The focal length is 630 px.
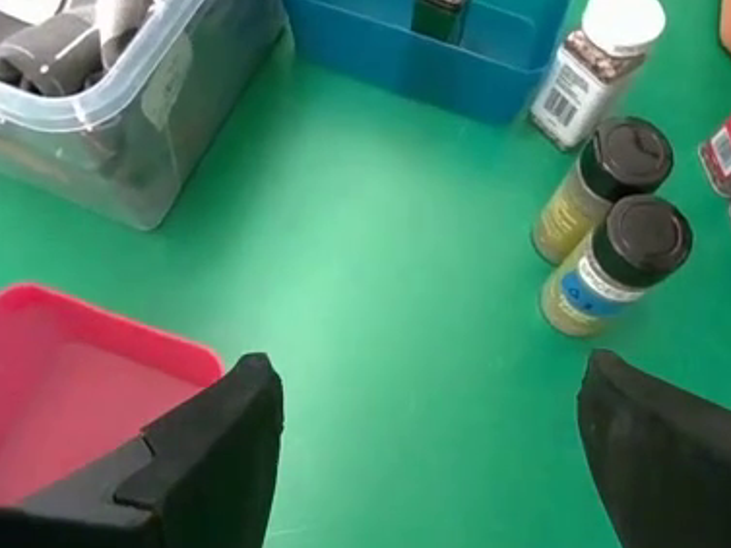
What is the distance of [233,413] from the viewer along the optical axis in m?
0.080

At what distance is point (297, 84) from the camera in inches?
17.97

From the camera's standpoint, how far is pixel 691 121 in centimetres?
46.8

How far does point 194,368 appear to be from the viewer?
0.331 meters

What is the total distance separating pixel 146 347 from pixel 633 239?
0.255 m

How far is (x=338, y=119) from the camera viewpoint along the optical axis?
0.448 meters

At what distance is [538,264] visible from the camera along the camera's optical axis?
0.414m

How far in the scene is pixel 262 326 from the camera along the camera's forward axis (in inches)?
15.20

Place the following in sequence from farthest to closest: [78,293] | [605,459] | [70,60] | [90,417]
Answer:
[78,293] → [90,417] → [70,60] → [605,459]

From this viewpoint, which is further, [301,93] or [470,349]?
[301,93]

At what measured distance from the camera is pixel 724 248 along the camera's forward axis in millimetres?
428

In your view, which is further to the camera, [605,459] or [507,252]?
[507,252]

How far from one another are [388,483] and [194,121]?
0.803ft

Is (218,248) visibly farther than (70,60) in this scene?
Yes

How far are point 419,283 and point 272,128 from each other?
5.98 inches

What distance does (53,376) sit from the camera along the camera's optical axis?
1.183 feet

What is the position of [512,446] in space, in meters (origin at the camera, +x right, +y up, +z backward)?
(0.087, -0.102, -0.368)

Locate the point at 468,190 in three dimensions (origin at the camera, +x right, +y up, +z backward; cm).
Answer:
(7.1, 5.7, -43.3)

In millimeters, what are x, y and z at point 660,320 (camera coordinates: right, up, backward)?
(191, -30, -404)

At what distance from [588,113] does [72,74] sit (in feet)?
1.004

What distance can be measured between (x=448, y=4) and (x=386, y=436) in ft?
0.869

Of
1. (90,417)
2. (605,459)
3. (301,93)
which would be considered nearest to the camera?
(605,459)

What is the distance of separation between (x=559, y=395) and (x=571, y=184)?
0.128 meters
